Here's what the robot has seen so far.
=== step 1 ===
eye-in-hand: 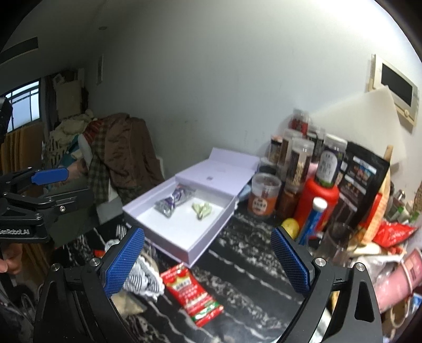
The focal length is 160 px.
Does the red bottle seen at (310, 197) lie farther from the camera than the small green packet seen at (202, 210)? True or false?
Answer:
False
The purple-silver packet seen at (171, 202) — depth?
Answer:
44.5 cm
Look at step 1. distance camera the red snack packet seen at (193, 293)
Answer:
24.5 cm
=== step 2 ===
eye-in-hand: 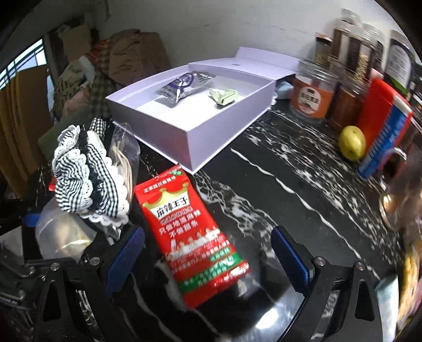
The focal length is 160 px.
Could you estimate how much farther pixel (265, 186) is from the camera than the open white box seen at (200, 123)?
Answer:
2.5 cm
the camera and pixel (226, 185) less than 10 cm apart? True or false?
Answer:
False
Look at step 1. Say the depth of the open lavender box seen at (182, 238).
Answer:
37.7 cm
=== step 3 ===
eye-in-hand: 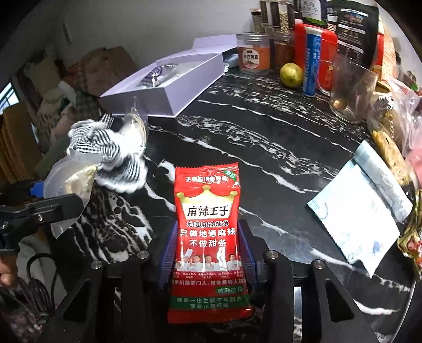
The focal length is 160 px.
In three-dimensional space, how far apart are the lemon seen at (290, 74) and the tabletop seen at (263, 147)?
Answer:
20.2 cm
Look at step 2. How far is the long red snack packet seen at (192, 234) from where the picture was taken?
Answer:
13.0 cm
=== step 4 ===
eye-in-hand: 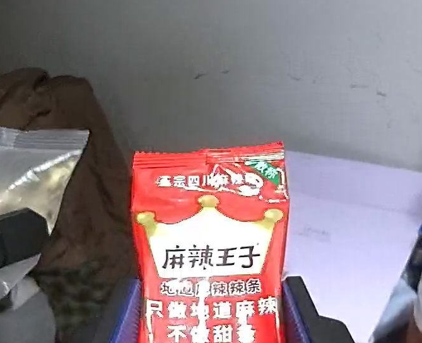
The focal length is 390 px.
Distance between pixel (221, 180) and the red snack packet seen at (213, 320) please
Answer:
5.3 cm
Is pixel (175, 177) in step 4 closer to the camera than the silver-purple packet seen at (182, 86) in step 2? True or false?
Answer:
True
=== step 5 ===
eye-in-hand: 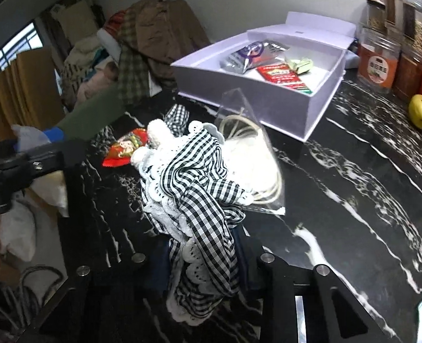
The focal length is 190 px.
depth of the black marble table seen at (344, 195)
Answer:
14.2 cm
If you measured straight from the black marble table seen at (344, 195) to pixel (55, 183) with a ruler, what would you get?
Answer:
24.3 cm
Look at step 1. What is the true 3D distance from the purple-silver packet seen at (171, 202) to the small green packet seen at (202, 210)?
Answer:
8.8 cm
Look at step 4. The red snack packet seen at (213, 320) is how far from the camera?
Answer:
10.9 cm
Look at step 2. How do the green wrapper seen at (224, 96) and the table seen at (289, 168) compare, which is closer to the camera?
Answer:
The table
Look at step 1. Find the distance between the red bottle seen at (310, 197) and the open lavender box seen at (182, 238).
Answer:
32.6 cm
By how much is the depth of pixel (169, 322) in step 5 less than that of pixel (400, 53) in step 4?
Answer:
30.4 cm
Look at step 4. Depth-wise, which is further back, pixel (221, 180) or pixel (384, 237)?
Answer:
Pixel (384, 237)
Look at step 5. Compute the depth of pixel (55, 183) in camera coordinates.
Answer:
10.4 cm
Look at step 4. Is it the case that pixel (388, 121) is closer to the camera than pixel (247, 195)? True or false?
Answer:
False
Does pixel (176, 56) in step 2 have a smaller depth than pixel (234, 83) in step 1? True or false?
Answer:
False
